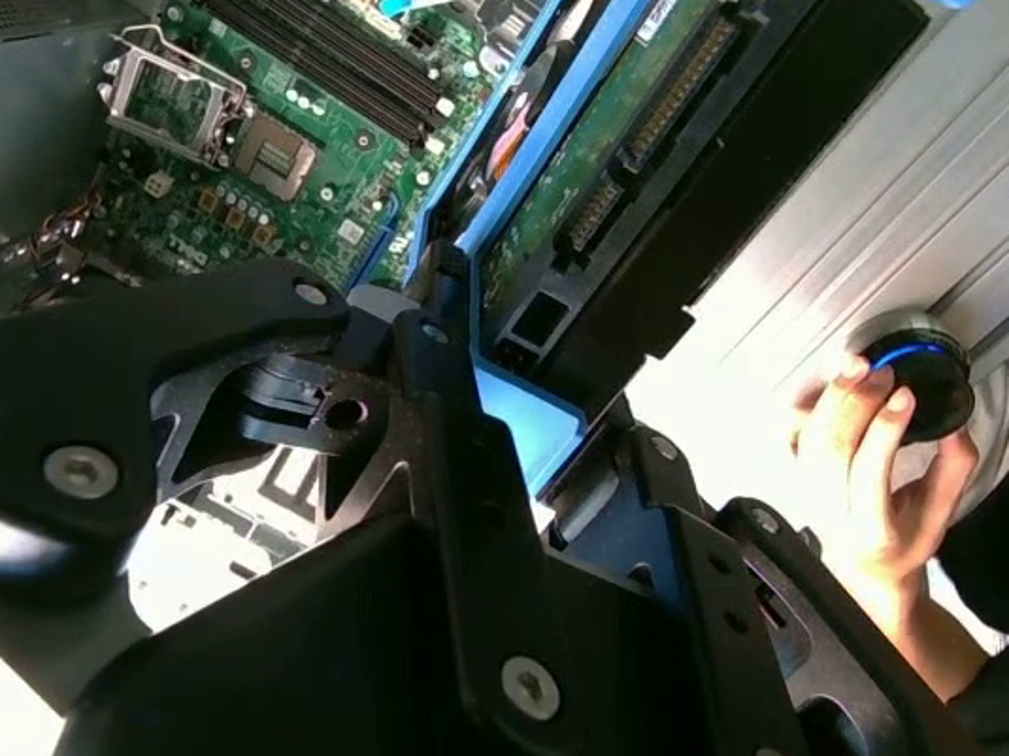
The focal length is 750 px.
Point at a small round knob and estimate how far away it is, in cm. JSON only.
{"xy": [915, 378], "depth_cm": 41.1}
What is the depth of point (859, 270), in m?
0.432
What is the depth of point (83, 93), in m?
0.384
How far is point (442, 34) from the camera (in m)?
0.382
